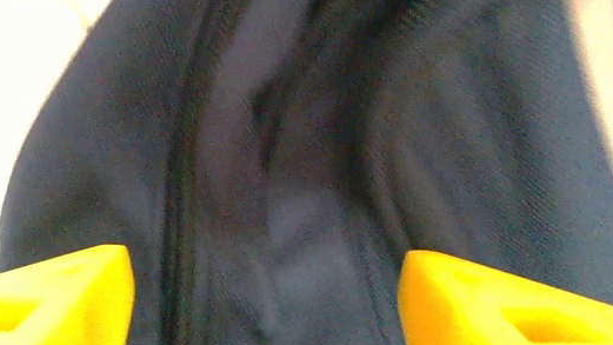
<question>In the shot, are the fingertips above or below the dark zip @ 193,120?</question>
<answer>The fingertips appear below the dark zip @ 193,120 in the shot.</answer>
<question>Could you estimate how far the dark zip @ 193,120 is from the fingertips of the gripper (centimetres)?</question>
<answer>I'd put it at 5.4 cm.</answer>
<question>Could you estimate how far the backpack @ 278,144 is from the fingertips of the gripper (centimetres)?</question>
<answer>I'd put it at 5.4 cm.</answer>
